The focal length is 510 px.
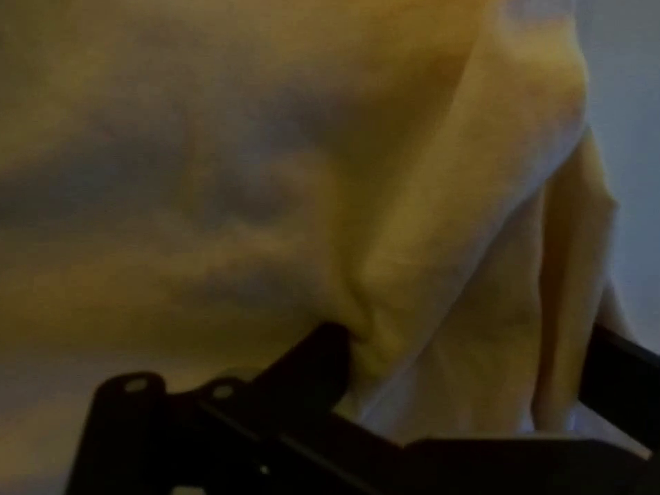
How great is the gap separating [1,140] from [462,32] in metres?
0.12

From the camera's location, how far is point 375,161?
13.3cm

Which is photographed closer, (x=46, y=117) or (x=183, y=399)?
(x=183, y=399)

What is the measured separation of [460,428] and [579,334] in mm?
43

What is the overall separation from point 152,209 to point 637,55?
0.13 m

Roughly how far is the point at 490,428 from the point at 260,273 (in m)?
0.08

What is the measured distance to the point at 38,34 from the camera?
5.01 inches

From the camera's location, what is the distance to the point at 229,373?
0.15 m

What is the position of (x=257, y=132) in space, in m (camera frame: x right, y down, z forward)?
(-0.018, -0.029, 0.131)

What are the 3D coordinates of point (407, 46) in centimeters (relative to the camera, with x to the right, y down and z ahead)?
(1.9, -4.9, 12.5)

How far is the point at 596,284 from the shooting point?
133 mm

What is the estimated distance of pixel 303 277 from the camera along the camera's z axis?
139mm

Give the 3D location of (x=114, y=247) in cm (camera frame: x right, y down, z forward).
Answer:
(-5.8, 0.0, 14.1)

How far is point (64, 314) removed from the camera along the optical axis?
145 millimetres

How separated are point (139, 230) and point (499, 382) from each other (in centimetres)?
10.8

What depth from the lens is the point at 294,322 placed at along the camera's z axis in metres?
0.14

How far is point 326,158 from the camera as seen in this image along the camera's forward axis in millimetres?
134

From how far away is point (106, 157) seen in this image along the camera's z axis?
0.13 m

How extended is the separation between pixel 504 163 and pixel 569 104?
1.9 centimetres
